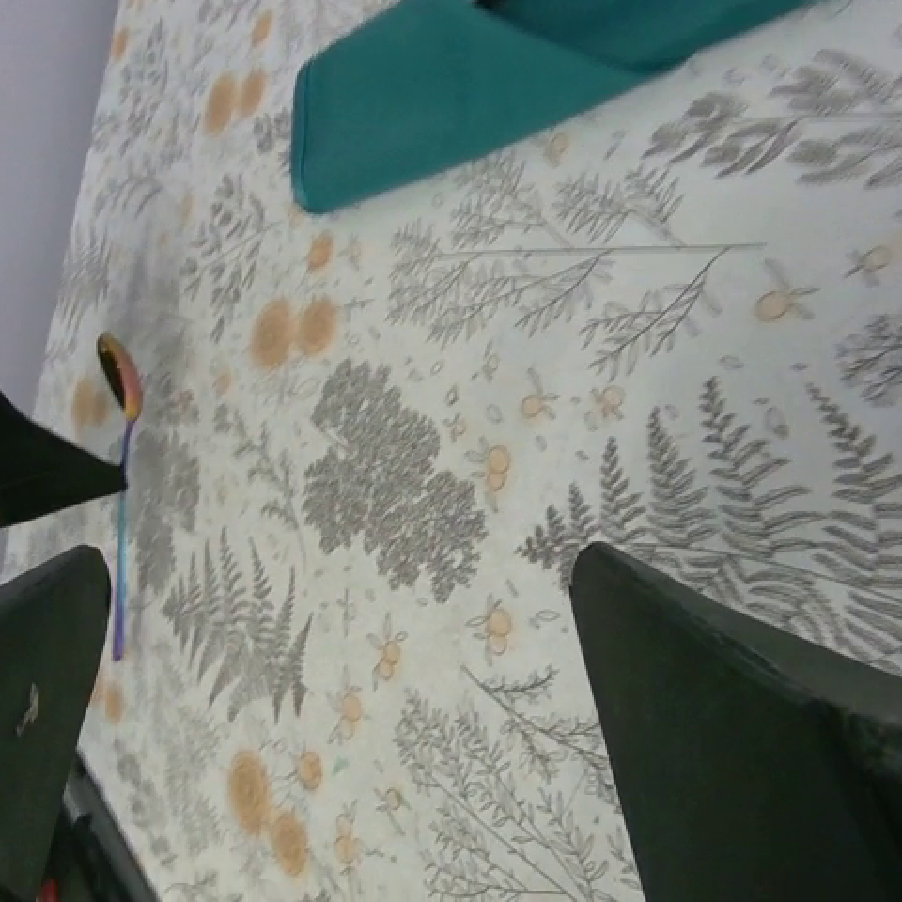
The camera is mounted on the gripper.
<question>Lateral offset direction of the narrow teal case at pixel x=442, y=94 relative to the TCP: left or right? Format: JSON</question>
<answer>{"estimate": "right"}</answer>
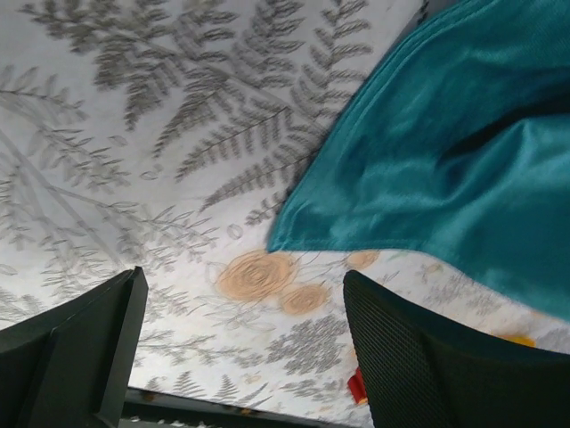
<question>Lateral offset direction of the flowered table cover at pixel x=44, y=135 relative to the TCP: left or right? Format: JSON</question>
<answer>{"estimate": "left"}</answer>
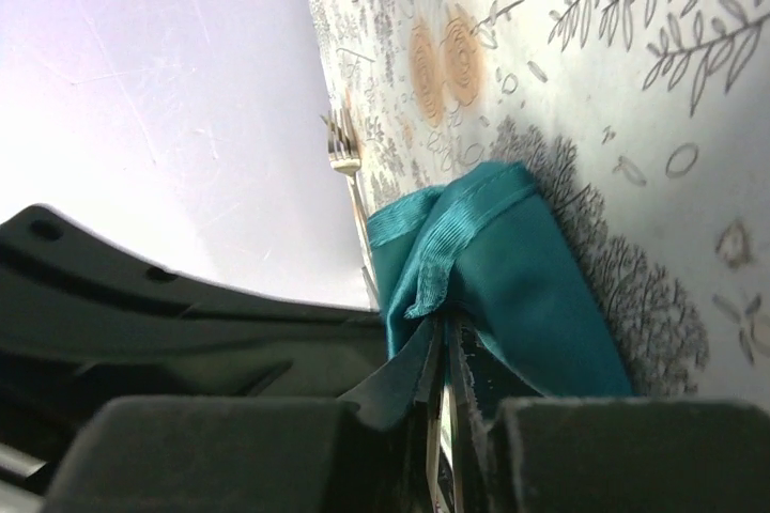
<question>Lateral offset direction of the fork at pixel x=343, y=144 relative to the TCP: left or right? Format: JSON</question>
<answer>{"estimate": "left"}</answer>
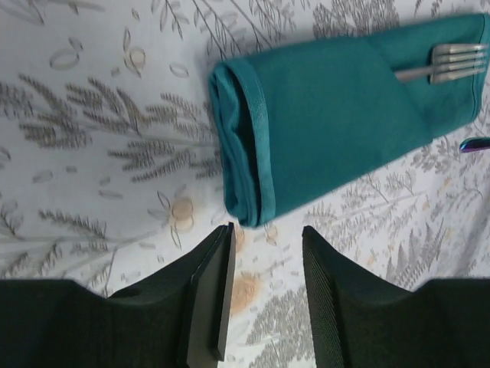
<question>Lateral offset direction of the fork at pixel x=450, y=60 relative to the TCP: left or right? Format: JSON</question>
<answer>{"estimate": "right"}</answer>
